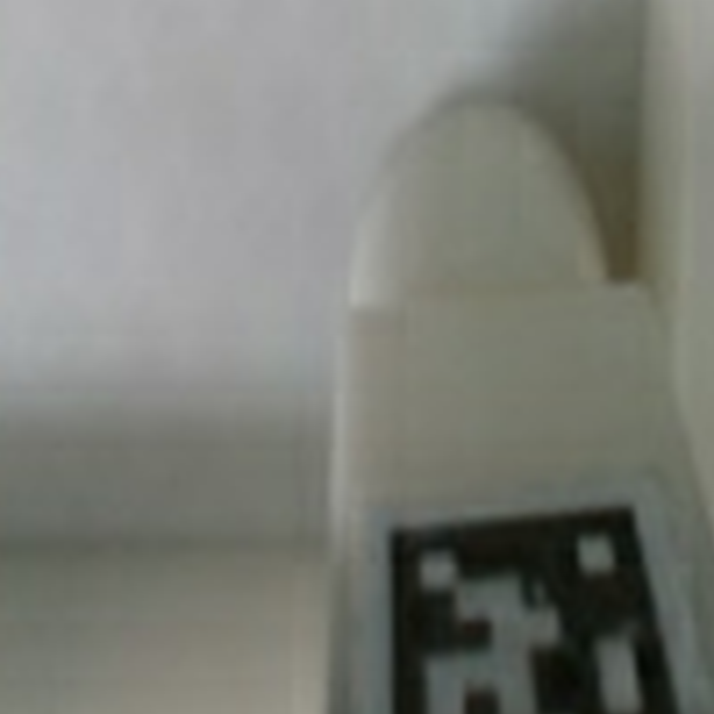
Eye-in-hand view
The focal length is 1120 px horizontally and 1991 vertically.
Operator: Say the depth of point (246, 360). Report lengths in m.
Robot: It's about 0.145 metres away.
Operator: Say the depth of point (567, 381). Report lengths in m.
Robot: It's about 0.097 metres away.
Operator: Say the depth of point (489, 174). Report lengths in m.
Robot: It's about 0.131 metres away.
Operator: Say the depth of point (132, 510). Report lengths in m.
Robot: It's about 0.152 metres away.
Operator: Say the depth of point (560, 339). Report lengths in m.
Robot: It's about 0.100 metres away.
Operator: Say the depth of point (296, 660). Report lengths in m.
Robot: It's about 0.142 metres away.
